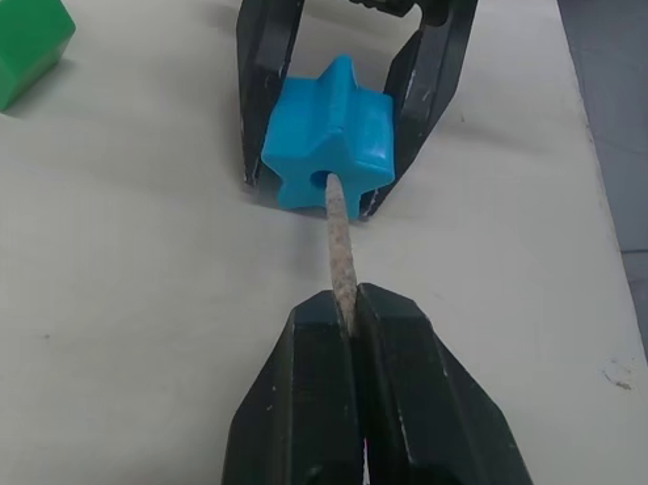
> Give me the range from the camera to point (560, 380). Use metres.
0.135 metres
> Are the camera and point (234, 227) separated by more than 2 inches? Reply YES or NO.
YES
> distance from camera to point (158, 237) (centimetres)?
13.3 centimetres
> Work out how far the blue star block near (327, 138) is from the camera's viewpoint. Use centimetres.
12.1 centimetres
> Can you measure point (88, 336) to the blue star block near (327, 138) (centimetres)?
7.1 centimetres
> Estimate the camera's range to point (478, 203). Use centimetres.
16.8 centimetres
